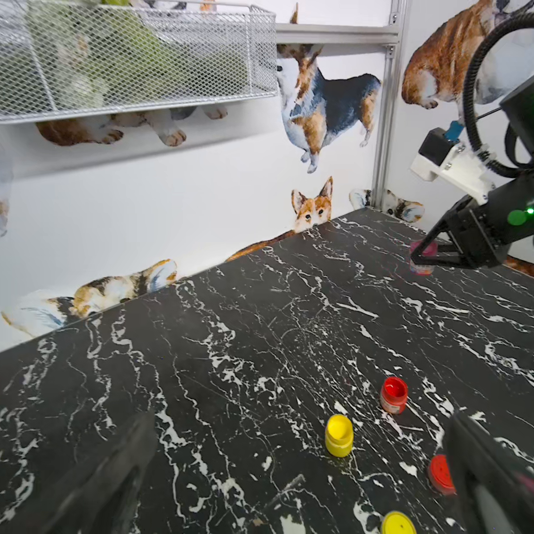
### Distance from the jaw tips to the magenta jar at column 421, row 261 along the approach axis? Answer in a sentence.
Counting only the direction the gripper points, the magenta jar at column 421, row 261 is ahead of the jaw tips by 0.272 meters.

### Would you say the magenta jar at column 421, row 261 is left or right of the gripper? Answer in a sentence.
The magenta jar at column 421, row 261 lies to the gripper's right.

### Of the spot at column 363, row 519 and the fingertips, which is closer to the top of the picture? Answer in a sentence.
The fingertips are closer to the top edge than the spot at column 363, row 519.

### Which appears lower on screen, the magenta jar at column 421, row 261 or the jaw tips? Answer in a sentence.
The jaw tips are lower in the frame.

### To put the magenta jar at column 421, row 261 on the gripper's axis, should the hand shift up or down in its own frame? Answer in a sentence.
For pointing at the magenta jar at column 421, row 261, the required vertical shift in the tool frame is down.

